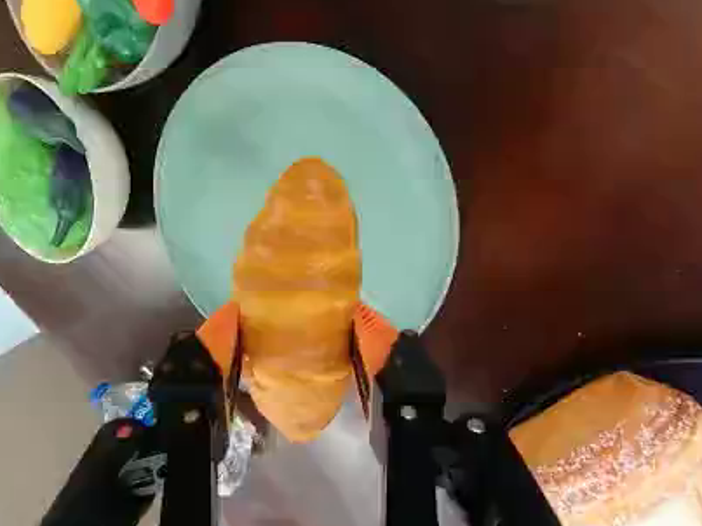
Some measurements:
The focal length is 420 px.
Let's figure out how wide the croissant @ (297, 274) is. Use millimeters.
50 millimetres
